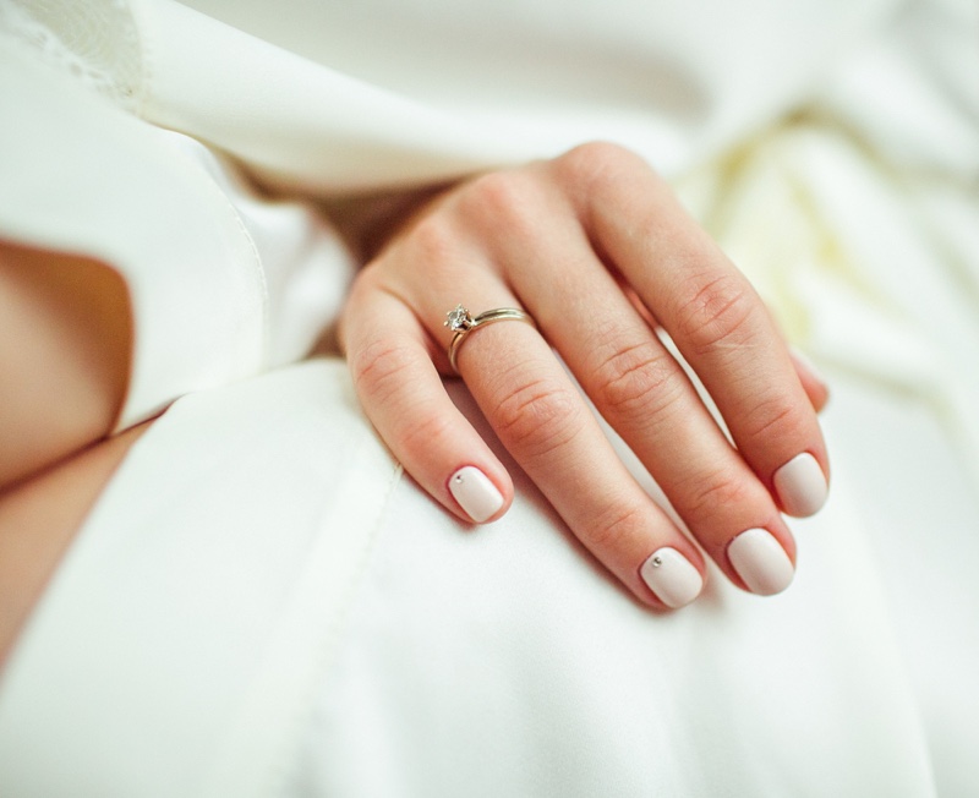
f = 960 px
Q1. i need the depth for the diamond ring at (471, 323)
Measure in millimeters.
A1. Approximately 216 millimeters

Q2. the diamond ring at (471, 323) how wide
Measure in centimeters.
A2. Approximately 1.7 centimeters

